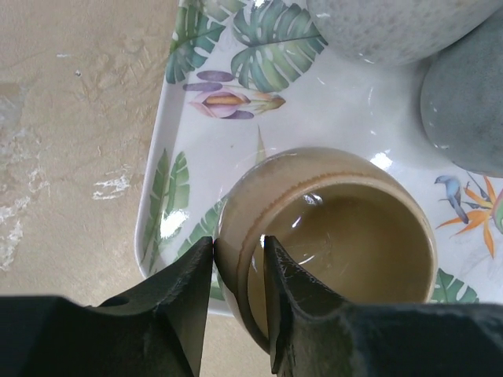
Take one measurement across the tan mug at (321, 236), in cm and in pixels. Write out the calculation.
True span ~ 8.7 cm
Edges: (218, 268), (419, 207)
Span in the image = sqrt((419 - 218)**2 + (268 - 207)**2) = 210 px
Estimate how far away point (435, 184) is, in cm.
21.9
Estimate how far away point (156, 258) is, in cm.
19.7
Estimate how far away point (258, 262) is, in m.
0.172
